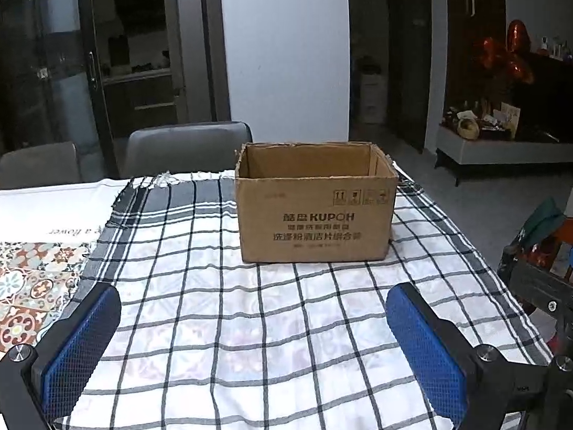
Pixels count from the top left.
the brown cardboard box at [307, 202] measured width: 0.227 meters
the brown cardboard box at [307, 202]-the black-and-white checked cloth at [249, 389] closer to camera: The black-and-white checked cloth
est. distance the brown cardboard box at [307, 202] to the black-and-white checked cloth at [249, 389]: 0.258 meters
